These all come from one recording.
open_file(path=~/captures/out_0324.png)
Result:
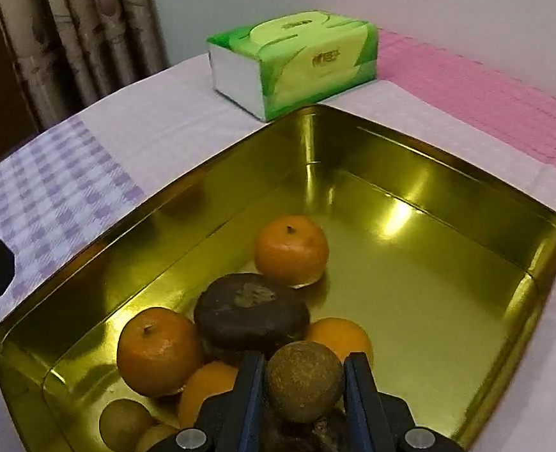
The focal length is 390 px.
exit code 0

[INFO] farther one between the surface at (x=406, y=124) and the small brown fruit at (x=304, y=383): The surface at (x=406, y=124).
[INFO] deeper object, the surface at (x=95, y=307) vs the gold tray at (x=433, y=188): The gold tray at (x=433, y=188).
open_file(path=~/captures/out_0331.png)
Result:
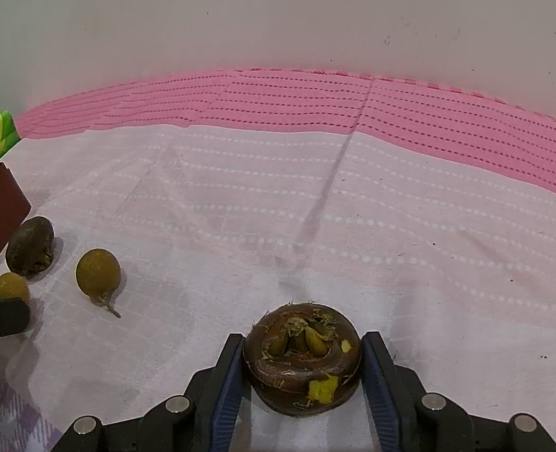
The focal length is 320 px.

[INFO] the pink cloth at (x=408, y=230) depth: 0.166 metres.
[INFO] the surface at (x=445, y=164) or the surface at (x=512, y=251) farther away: The surface at (x=445, y=164).
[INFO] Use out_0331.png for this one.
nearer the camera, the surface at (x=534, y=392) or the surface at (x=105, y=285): The surface at (x=534, y=392).
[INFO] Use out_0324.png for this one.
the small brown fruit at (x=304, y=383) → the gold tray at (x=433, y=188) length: 0.164 metres.
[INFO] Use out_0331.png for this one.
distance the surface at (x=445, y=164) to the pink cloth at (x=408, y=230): 0.090 metres.
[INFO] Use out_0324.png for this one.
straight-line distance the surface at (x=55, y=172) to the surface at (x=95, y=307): 0.201 metres.
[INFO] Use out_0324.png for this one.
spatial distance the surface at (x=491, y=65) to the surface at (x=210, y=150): 0.352 metres.
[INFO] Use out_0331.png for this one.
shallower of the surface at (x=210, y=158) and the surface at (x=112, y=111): The surface at (x=210, y=158).
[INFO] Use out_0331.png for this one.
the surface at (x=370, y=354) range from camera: 0.097 metres.
